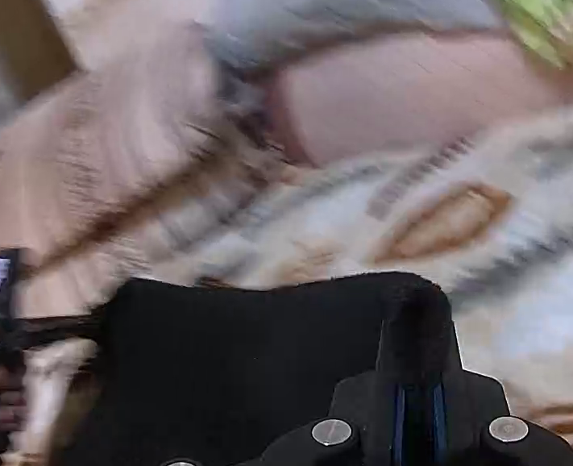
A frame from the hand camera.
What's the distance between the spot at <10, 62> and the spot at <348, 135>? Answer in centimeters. The distance of the spot at <10, 62> from the spot at <348, 135> is about 120.5 cm.
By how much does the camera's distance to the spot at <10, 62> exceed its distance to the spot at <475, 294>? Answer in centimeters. Compared with the spot at <475, 294>, the spot at <10, 62> is farther from the lens by 94.4 cm.
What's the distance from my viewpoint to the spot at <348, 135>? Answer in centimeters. The spot at <348, 135> sits 78.7 cm from the camera.
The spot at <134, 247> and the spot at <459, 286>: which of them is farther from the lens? When the spot at <134, 247> and the spot at <459, 286> are compared by camera distance, the farther is the spot at <134, 247>.
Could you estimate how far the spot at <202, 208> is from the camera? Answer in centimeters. The spot at <202, 208> has a depth from the camera of 76.2 cm.
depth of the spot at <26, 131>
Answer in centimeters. From the lens, the spot at <26, 131> is about 79.8 cm away.
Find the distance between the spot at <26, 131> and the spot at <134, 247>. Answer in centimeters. The spot at <26, 131> and the spot at <134, 247> are 31.1 cm apart.
